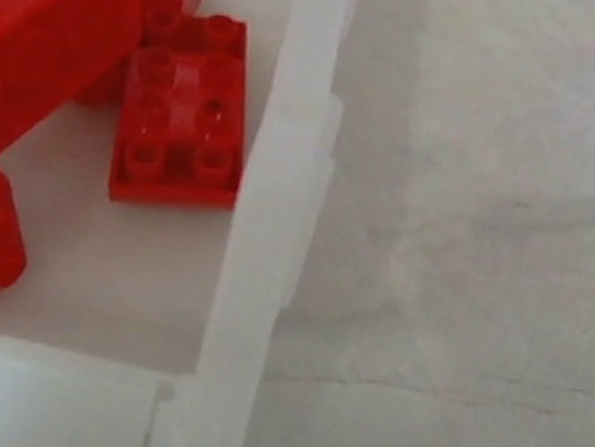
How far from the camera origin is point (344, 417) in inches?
6.96

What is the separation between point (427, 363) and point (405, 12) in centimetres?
13.5

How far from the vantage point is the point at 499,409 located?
0.183 metres

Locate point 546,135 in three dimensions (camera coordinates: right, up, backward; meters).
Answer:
(0.081, 0.029, -0.239)

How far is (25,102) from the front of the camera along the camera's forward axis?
160 millimetres

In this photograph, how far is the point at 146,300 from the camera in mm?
184

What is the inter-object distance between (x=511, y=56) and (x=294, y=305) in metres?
0.129

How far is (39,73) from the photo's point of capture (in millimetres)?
159

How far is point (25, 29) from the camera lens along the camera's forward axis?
0.148 metres

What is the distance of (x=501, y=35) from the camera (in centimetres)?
26.5

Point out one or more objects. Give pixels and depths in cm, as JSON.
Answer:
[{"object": "red legos", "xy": [14, 68], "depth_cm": 15.0}]

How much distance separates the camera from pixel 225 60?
0.672ft

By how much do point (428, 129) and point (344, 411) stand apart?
0.097m

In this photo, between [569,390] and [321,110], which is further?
[569,390]

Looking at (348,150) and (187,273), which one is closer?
(187,273)

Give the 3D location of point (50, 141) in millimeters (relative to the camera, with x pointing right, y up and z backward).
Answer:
(-65, 22, -205)

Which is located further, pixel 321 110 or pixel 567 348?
pixel 567 348
